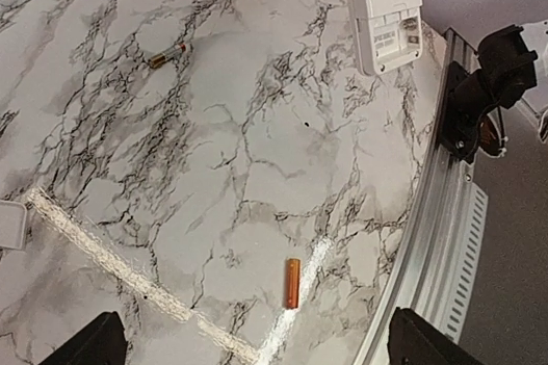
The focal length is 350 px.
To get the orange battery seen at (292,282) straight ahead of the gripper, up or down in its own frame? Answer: down
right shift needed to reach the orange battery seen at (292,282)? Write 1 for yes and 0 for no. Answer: 1
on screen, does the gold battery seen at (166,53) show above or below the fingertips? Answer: above
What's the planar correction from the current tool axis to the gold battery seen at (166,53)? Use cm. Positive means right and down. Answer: [-9.1, -3.9]
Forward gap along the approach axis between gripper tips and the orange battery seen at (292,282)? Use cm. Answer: 15.0
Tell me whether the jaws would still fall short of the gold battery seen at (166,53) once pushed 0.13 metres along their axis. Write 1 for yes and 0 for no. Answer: 1
